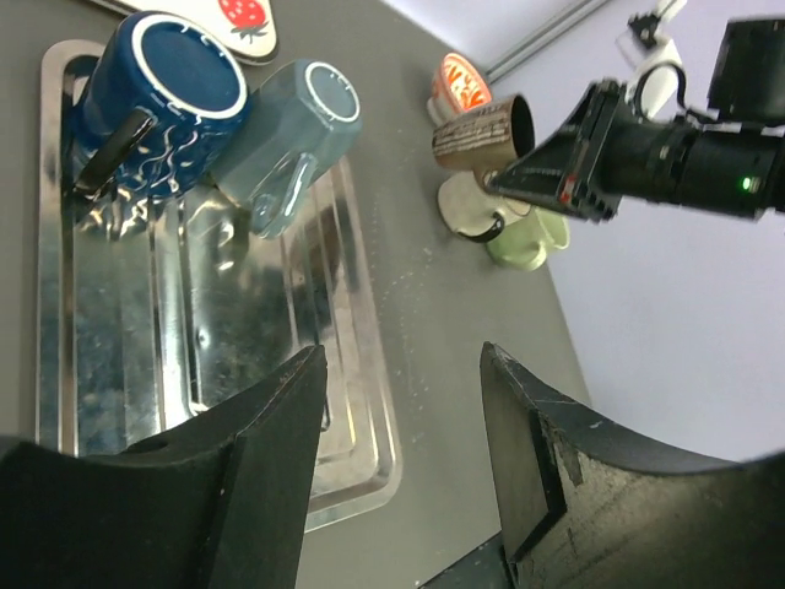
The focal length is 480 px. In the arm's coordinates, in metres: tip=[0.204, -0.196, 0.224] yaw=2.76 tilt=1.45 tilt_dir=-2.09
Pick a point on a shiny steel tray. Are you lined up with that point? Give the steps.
Shiny steel tray: pixel (169, 307)
Where the gripper would land if it went straight down: (147, 453)
Offset right in the image ≈ -0.009 m (measured parallel to the ground, though from here the point appears right of the landing spot)
Offset up in the image ≈ 0.093 m
Image right, in the arm's axes = (cos(yaw), sin(yaw)) = (cos(2.76), sin(2.76)) = (-0.928, 0.372)
Image up, in the arm's axes = (-sin(yaw), cos(yaw)) = (-0.372, -0.928)
Move = offset right × image right + offset up × image up = -0.009 × (-0.928, 0.372) + 0.093 × (-0.372, -0.928) = (-0.026, -0.090) m
Goal = tip + move = (0.204, -0.196) + (-0.026, -0.090) = (0.178, -0.286) m
Distance to move = √((-0.026)² + (-0.090)²) = 0.094 m
Lined up (within 0.02 m)? 0.094 ≥ 0.02, so no
